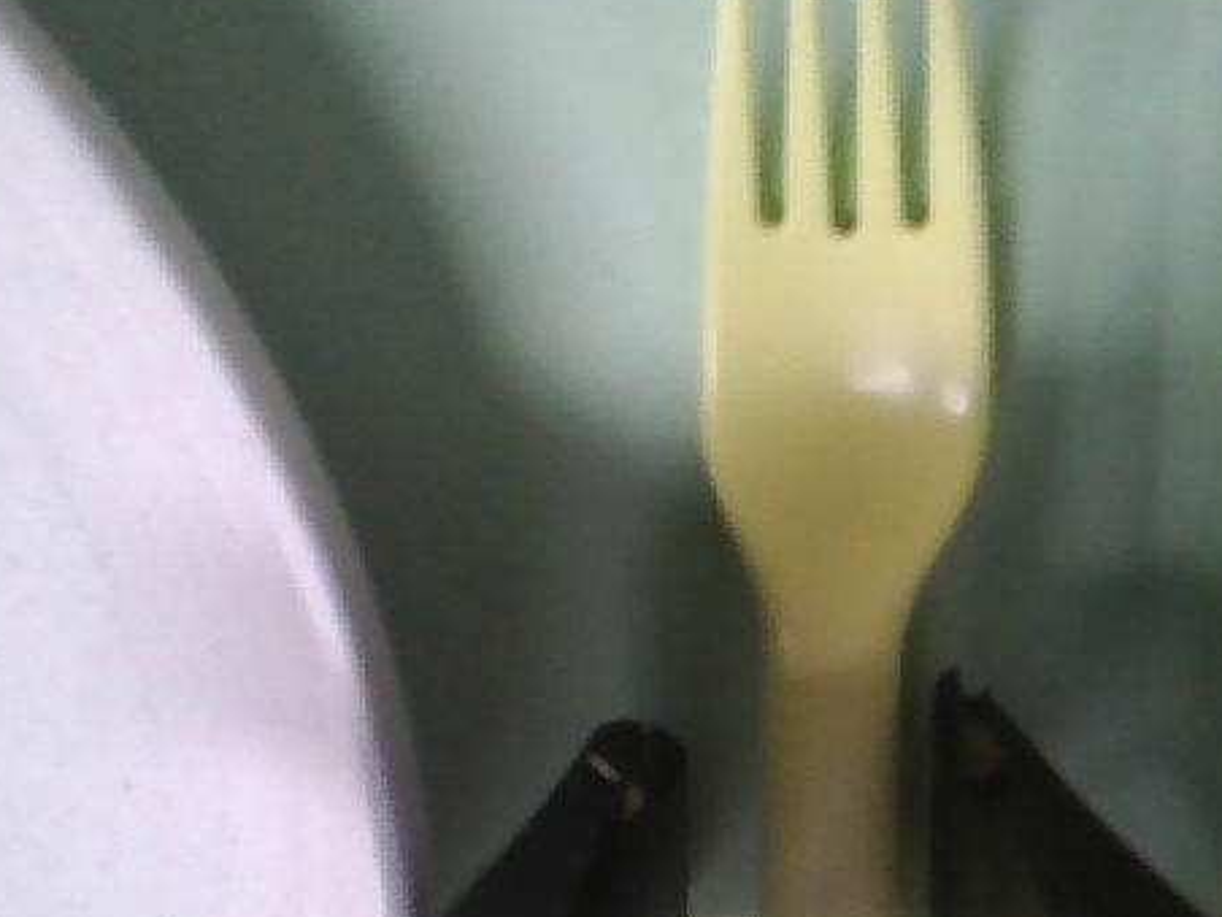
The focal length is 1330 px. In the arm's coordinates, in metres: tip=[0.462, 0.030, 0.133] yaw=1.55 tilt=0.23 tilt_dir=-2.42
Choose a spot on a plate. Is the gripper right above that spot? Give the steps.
Plate: at (163, 785)
Where the gripper would land: (809, 815)
Gap right in the picture ~ -0.068 m
Gap up in the picture ~ -0.005 m, after correcting for the viewing angle (in raw pixels, the point is above the landing spot)
Picture right, in the arm's axes = (cos(yaw), sin(yaw)) = (cos(1.55), sin(1.55)) = (0.021, 1.000)
Picture up, in the arm's axes = (-sin(yaw), cos(yaw)) = (-1.000, 0.021)
Move = gap right * picture right + gap up * picture up = -0.068 * (0.021, 1.000) + (-0.005) * (-1.000, 0.021) = (0.004, -0.068) m
Target = tip + move = (0.462, 0.030) + (0.004, -0.068) = (0.466, -0.038) m
Distance to move = sqrt(0.004**2 + (-0.068)**2) = 0.068 m
Lined up (within 0.02 m)? 0.068 >= 0.02, so no
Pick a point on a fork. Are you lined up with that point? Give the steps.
Fork: at (842, 331)
Where the gripper would land: (809, 815)
Gap right in the picture ~ 0.003 m
Gap up in the picture ~ 0.041 m
Picture right, in the arm's axes = (cos(yaw), sin(yaw)) = (cos(1.55), sin(1.55)) = (0.021, 1.000)
Picture up, in the arm's axes = (-sin(yaw), cos(yaw)) = (-1.000, 0.021)
Move = gap right * picture right + gap up * picture up = 0.003 * (0.021, 1.000) + 0.041 * (-1.000, 0.021) = (-0.041, 0.004) m
Target = tip + move = (0.462, 0.030) + (-0.041, 0.004) = (0.421, 0.034) m
Distance to move = sqrt((-0.041)**2 + 0.004**2) = 0.041 m
Lined up (within 0.02 m)? 0.041 >= 0.02, so no
